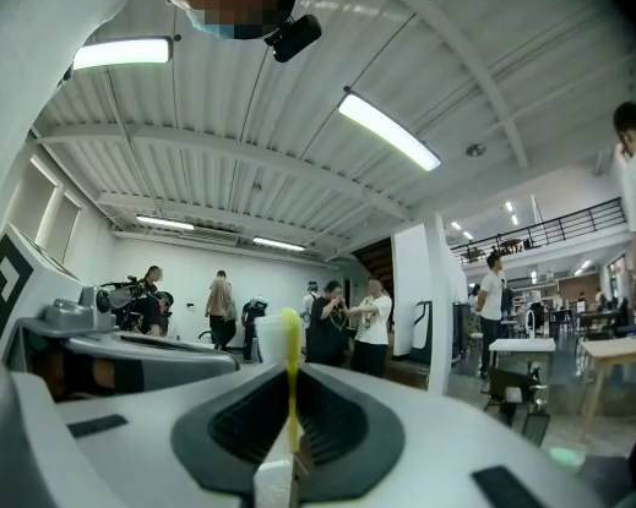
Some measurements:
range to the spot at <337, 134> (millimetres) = 1610
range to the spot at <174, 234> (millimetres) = 2711
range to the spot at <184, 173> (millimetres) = 1703
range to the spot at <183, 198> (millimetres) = 2028
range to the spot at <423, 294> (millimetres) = 2663
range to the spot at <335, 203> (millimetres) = 2522
